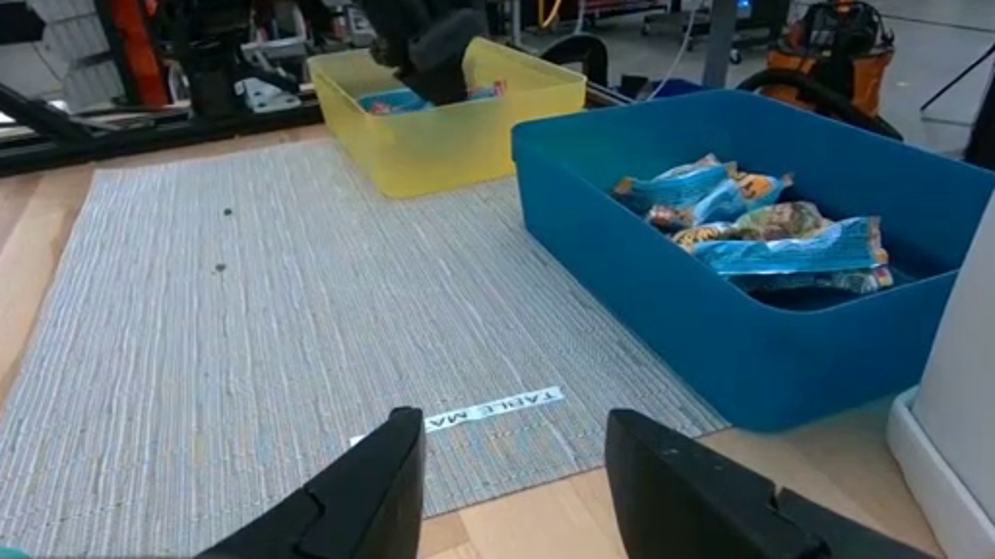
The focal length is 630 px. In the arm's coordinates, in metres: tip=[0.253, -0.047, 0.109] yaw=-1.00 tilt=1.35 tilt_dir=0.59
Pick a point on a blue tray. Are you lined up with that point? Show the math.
Blue tray: at (788, 361)
Where the gripper would land if lowered straight down: below the picture
Error right in the picture ≈ 0.110 m
Error up in the picture ≈ 0.111 m
Picture right, in the arm's axes = (cos(yaw), sin(yaw)) = (cos(-1.00), sin(-1.00)) = (0.540, -0.841)
Picture up, in the arm's axes = (-sin(yaw), cos(yaw)) = (0.841, 0.540)
Move = error right × picture right + error up × picture up = 0.110 × (0.540, -0.841) + 0.111 × (0.841, 0.540) = (0.153, -0.033) m
Goal = tip + move = (0.253, -0.047) + (0.153, -0.033) = (0.406, -0.080) m
Distance to move = √(0.153² + (-0.033)²) = 0.157 m
Lined up (within 0.02 m)? 0.157 ≥ 0.02, so no
